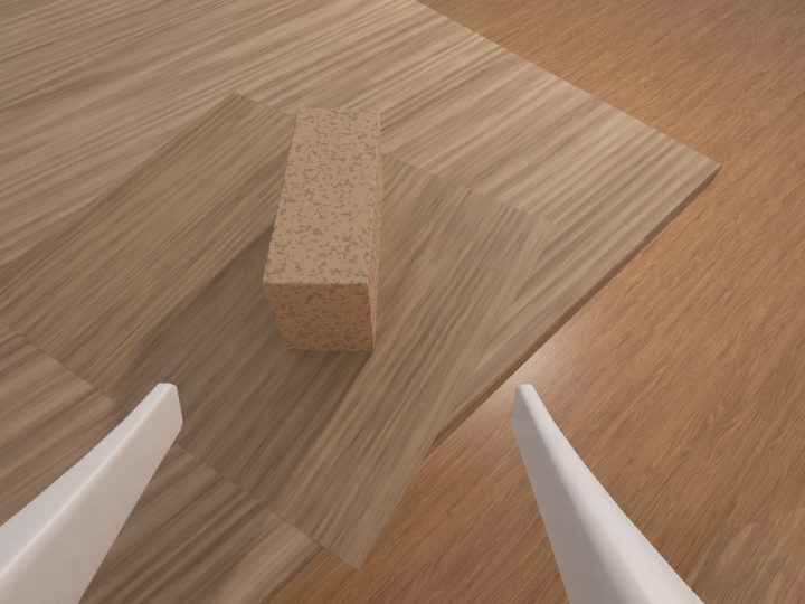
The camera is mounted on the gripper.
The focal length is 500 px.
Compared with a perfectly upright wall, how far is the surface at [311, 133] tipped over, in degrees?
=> 90°
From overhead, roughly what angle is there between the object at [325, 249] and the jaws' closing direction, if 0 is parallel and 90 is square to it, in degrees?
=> 89°
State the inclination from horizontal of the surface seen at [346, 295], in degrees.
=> 90°
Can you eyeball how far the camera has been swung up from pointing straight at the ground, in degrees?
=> 33°
